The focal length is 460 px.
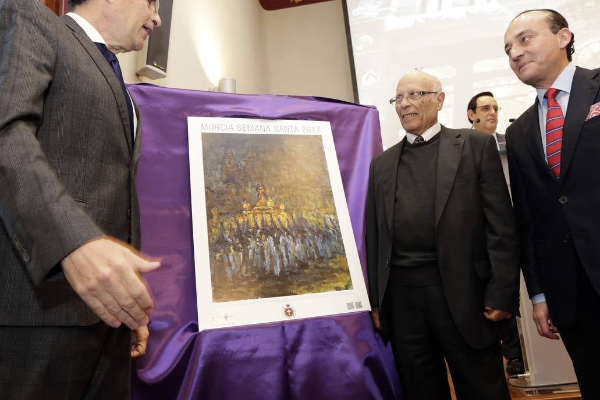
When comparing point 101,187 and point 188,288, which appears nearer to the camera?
point 101,187

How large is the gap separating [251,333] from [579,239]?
3.35 feet

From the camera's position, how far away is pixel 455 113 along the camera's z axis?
13.4 ft

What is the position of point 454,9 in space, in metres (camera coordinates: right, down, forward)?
(1.45, -1.79, 4.17)

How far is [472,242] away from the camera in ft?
4.98

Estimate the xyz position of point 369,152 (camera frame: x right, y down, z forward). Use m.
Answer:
(0.31, -0.21, 1.98)

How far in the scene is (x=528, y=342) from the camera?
2.34 metres

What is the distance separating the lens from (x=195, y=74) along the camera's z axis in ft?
10.2

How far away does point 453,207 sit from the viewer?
156cm

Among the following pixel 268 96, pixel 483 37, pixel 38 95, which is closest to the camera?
pixel 38 95

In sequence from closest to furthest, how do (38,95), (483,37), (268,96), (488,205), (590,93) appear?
1. (38,95)
2. (590,93)
3. (488,205)
4. (268,96)
5. (483,37)

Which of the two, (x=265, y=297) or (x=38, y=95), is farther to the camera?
(x=265, y=297)

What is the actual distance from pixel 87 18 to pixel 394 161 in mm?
1111

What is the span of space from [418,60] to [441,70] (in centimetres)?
24

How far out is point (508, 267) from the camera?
1.45m

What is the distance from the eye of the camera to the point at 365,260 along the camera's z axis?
175 centimetres

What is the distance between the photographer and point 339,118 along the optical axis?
6.49ft

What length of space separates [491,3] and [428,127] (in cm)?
302

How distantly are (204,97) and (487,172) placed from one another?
1093mm

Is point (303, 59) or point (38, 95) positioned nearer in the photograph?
point (38, 95)

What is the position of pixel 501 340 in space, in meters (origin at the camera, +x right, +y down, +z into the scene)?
(0.69, 0.48, 1.54)

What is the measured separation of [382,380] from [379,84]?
3.25 m

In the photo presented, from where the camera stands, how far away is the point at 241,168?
1.71m
